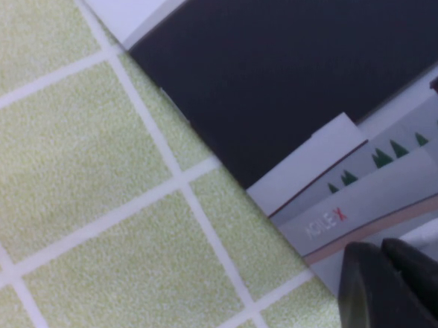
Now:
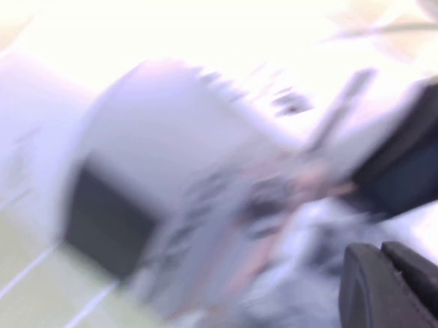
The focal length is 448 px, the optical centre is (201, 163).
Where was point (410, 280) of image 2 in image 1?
on the gripper
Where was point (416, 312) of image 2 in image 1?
on the gripper
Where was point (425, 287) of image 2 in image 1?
on the gripper
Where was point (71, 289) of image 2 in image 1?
[145, 128]
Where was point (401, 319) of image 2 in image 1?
on the gripper
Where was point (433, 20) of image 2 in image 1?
out of view
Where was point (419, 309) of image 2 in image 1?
on the gripper
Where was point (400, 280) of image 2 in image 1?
on the gripper
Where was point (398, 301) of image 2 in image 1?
on the gripper
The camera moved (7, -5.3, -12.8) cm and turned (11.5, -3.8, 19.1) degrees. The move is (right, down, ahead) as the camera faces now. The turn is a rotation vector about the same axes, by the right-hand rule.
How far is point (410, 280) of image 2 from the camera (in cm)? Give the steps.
Match in image 1: it moves with the camera, so can't triangulate
Depth by eye: about 9.3 cm
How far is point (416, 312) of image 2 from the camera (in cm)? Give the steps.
Match in image 1: it moves with the camera, so can't triangulate
Depth by eye: about 7.9 cm
